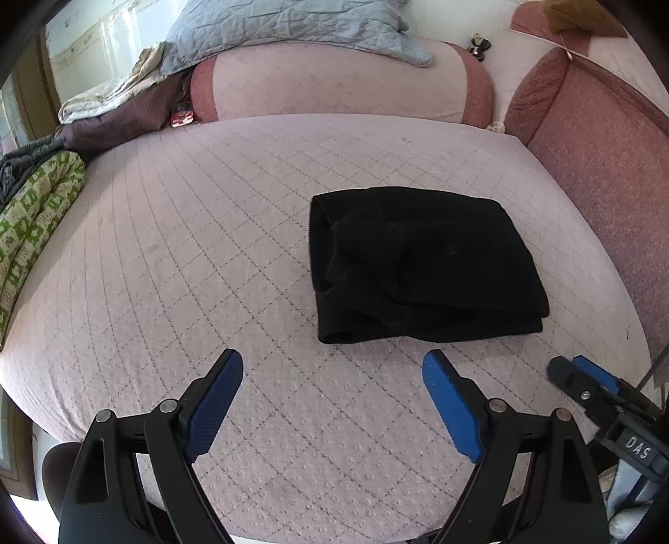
Please tell me the depth of the quilted bed located at (x=167, y=250) as seen from the camera. (in inches) A rough figure will do. Answer in JSON.
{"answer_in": 10}
How far away does pixel (x=303, y=285) sit from the point where this was shot in inches? A rough figure will do. Answer in JSON.
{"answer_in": 9}
What distance separates the bolster located at (x=334, y=90) from the camera in inches? A rough figure will do. Answer in JSON.
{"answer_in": 19}
